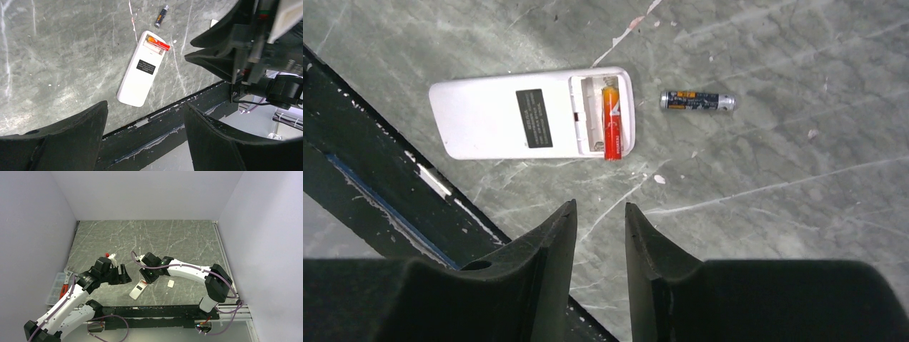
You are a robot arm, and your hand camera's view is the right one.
Q1. For the dark battery at (697,101), what's the left/right correction for the gripper?
A. right: 5 cm
B. left: 5 cm
A1. A.

Q2. Would you need to slide right to line up with the dark label at (533,118)?
A. No
B. Yes
A2. A.

Q3. Would the dark battery at (697,101) remain out ahead of the end effector after it moves 10 cm forward?
A. No
B. Yes
A3. A.

Q4. whats the distance to the orange battery at (611,124) from the gripper fingers
A. 4 cm
B. 5 cm
A4. B.

Q5. The dark label at (533,118) is how far from the camera?
A. 13 cm
B. 19 cm
C. 5 cm
D. 8 cm
A5. B.

